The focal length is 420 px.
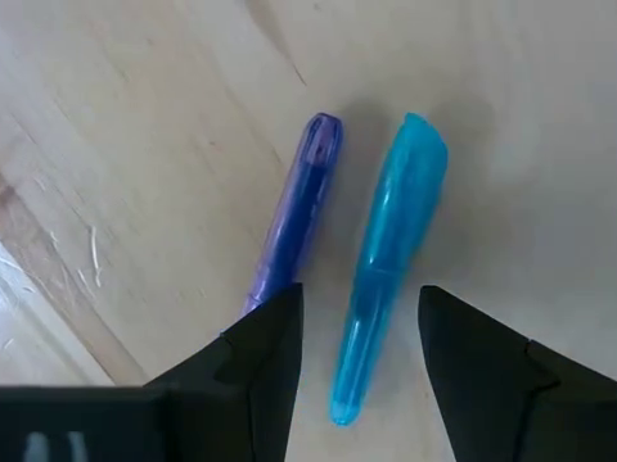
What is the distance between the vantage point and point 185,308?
13.1 centimetres

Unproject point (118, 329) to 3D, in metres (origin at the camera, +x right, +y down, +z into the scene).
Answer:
(-0.061, 0.032, 0.137)

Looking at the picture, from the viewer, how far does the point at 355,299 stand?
0.383ft

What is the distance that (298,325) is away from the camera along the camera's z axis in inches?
3.62

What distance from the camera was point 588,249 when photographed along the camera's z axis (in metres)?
0.11

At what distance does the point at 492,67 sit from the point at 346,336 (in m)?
0.08

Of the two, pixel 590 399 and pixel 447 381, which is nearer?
pixel 590 399

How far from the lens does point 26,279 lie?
0.14 meters

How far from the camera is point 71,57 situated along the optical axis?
4.69 inches

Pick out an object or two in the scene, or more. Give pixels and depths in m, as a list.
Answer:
- blue marker (386, 262): 0.111 m

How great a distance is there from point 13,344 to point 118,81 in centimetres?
9.6

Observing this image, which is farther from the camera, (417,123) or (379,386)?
(379,386)

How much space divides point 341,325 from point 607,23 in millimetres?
104

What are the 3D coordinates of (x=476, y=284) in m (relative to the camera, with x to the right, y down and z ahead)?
(0.048, 0.015, 0.115)

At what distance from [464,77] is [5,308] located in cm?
15.9

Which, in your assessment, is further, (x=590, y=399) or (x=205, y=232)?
(x=205, y=232)

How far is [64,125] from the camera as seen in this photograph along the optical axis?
0.12m

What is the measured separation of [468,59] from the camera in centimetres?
10.4
